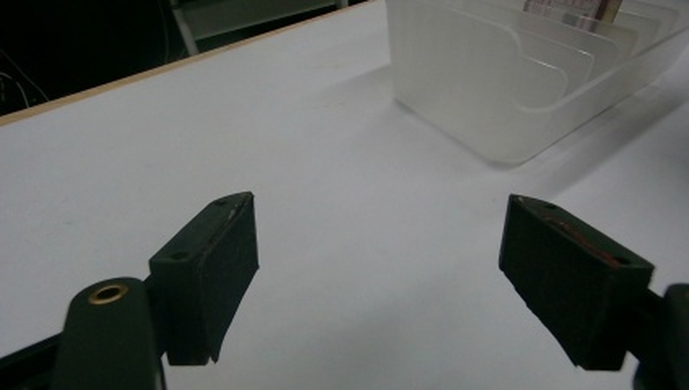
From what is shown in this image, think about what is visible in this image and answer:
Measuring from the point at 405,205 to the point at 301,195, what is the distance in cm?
6.9

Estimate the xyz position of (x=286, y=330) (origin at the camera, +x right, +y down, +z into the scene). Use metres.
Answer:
(-0.029, 0.068, 0.176)

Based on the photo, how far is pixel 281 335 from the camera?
17.5 centimetres

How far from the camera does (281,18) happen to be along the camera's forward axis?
178.5 centimetres

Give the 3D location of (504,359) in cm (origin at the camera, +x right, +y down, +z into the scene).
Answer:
(7.2, 7.5, 15.9)

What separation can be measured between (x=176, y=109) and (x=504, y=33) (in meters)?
0.279

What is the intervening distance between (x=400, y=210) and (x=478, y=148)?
74 mm

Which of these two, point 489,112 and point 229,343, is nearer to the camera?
point 229,343

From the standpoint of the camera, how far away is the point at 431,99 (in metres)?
0.258

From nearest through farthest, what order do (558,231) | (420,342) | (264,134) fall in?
1. (558,231)
2. (420,342)
3. (264,134)

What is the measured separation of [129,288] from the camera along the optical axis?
0.065 m

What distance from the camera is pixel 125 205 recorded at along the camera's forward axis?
245 millimetres

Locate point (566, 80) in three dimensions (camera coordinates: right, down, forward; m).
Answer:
(0.128, -0.066, 0.201)

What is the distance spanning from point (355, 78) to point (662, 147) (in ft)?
0.805

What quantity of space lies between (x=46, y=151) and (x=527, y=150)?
1.239ft

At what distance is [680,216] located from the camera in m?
0.204

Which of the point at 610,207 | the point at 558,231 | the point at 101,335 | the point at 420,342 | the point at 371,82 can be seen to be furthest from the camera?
the point at 371,82

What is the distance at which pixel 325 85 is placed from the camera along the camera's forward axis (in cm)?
33.5

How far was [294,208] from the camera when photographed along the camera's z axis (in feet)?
0.759

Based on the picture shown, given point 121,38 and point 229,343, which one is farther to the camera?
point 121,38

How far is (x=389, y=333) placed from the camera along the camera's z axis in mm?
171

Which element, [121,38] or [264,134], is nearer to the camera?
[264,134]

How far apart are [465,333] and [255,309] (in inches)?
4.18
